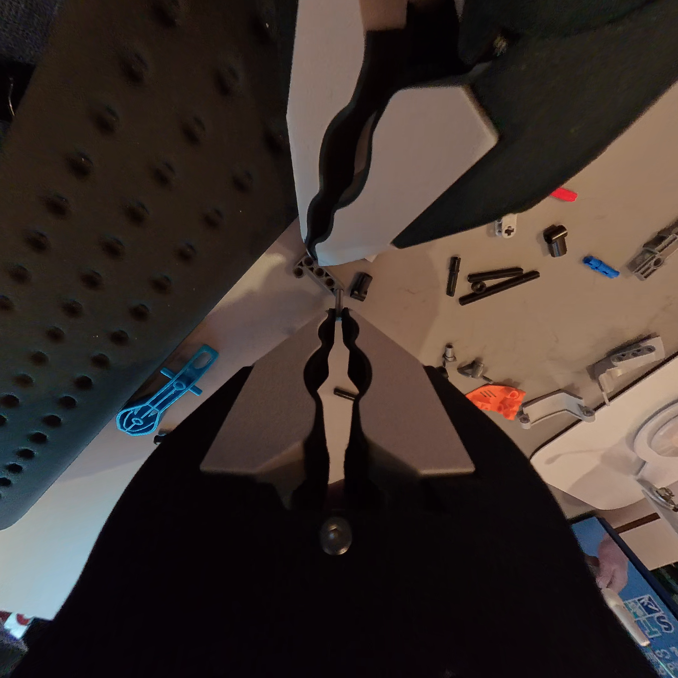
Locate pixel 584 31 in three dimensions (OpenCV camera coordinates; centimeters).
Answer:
(3.6, -4.5, 4.2)

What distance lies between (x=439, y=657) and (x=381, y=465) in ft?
0.110

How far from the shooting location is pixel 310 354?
0.099 metres

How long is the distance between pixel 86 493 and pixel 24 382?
148mm

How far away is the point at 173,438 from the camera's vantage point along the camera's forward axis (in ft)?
0.231

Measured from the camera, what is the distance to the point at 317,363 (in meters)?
0.100

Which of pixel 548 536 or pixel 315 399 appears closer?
pixel 548 536

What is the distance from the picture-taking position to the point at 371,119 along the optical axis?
9.8 centimetres

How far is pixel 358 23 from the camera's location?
2.49 inches

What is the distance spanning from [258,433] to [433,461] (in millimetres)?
43

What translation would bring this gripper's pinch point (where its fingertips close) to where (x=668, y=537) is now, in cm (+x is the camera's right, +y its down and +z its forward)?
(41.9, 26.7, 21.0)

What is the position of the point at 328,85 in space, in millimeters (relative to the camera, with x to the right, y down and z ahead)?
(-3, -69, 77)

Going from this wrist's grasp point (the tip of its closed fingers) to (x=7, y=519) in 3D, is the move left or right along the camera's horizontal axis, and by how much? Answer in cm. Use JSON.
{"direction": "left", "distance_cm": 27.3}

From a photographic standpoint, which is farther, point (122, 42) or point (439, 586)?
point (122, 42)

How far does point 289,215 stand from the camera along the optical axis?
135 mm

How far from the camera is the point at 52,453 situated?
0.198 m

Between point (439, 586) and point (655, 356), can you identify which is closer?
point (439, 586)

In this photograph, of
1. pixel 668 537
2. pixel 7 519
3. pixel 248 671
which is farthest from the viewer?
pixel 668 537

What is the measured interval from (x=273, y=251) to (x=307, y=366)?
0.291ft

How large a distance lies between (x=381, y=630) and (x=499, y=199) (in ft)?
0.264

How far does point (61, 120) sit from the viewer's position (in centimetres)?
10.8

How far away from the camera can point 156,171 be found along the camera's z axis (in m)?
0.118

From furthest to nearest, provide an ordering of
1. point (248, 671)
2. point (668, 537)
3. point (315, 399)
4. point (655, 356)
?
point (668, 537), point (655, 356), point (315, 399), point (248, 671)

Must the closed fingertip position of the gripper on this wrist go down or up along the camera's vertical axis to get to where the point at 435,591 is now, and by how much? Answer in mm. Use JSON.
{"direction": "down", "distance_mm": 53}

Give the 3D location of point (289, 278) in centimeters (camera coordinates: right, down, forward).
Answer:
(-2.9, -3.5, 16.5)

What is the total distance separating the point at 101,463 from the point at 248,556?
271 mm

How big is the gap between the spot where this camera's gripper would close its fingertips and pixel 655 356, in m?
0.235
